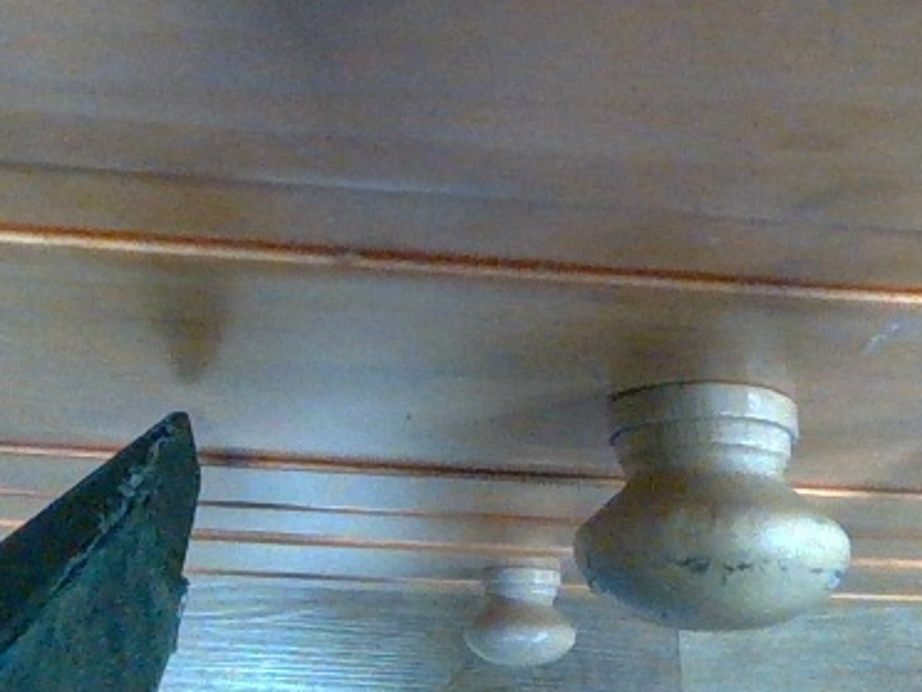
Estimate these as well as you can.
| the drawer near (330, 323) lateral displacement | 22 mm left |
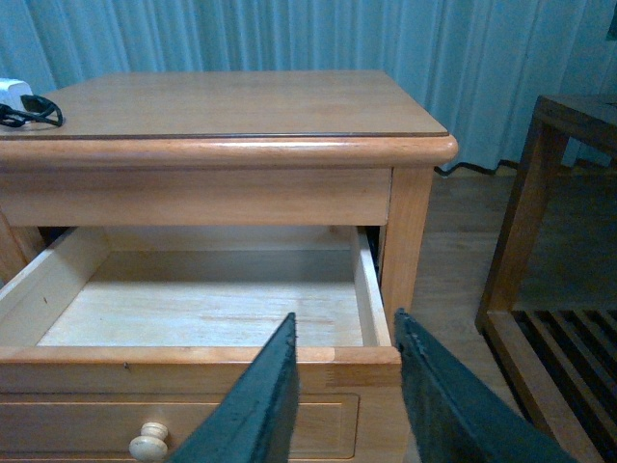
| the charger near (31, 108) lateral displacement | 262 mm left |
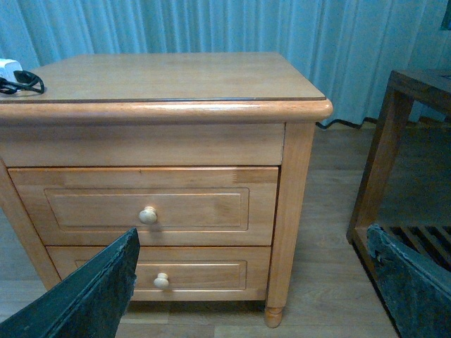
| the larger cream knob lateral displacement | 119 mm left |
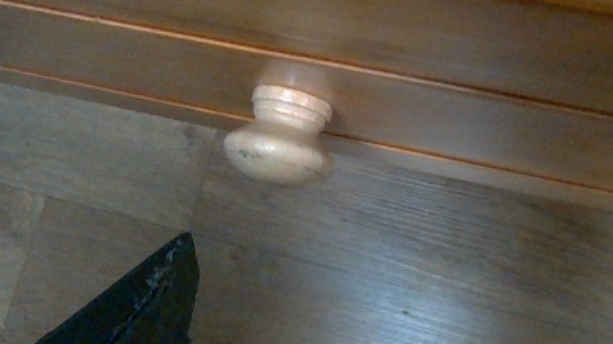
| the knob near (277, 137) lateral displacement | 32 mm left |
